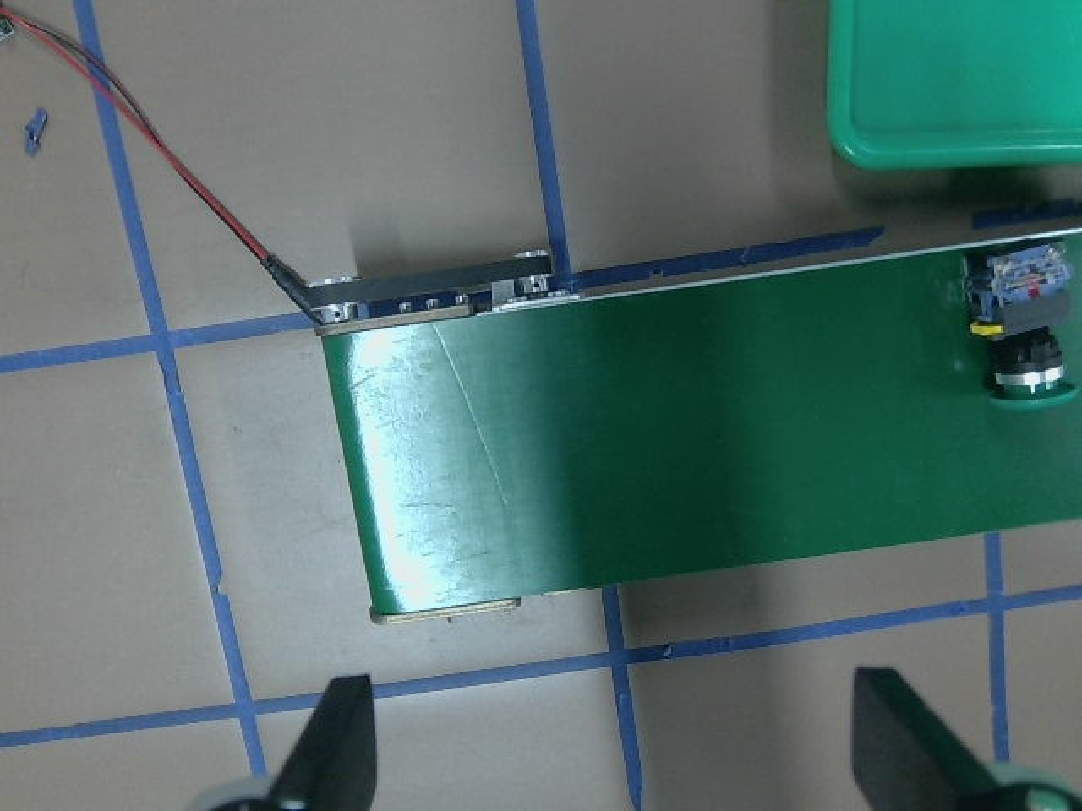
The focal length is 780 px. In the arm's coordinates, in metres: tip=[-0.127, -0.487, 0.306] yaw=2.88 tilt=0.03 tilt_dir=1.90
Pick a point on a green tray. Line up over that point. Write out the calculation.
Green tray: at (956, 83)
Spot straight below the gripper: (566, 457)
Offset right in the image ≈ 0.223 m
Offset up in the image ≈ 0.195 m
Image right, in the arm's axes = (cos(yaw), sin(yaw)) = (cos(2.88), sin(2.88)) = (-0.966, 0.259)
Image up, in the arm's axes = (-sin(yaw), cos(yaw)) = (-0.259, -0.966)
Move = offset right × image right + offset up × image up = 0.223 × (-0.966, 0.259) + 0.195 × (-0.259, -0.966) = (-0.266, -0.131) m
New position = tip + move = (-0.127, -0.487) + (-0.266, -0.131) = (-0.393, -0.618) m
Distance to move = √((-0.266)² + (-0.131)²) = 0.297 m
Already lined up (within 0.02 m)? 0.297 ≥ 0.02, so no
